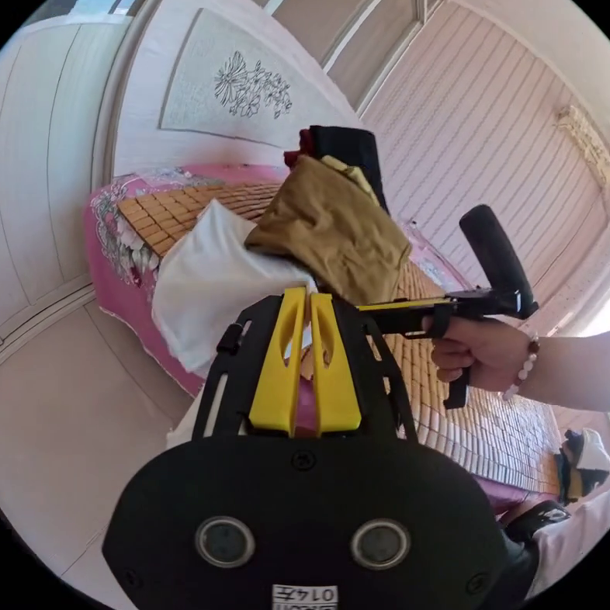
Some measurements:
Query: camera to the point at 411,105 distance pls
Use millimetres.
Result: 1295
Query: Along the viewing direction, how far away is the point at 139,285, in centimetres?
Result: 36.1
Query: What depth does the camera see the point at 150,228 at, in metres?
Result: 0.329
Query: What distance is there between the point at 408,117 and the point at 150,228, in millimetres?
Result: 2228
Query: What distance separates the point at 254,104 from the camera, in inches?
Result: 21.6
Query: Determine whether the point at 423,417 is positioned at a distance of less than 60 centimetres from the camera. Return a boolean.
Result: True
